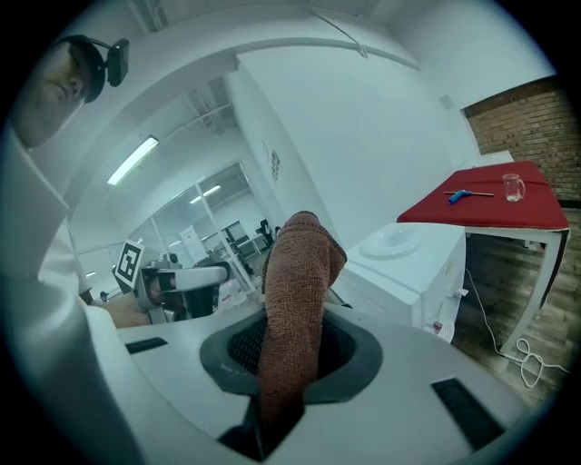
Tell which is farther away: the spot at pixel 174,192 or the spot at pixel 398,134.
the spot at pixel 174,192
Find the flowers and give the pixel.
no flowers in view
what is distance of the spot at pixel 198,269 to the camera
16.8 cm
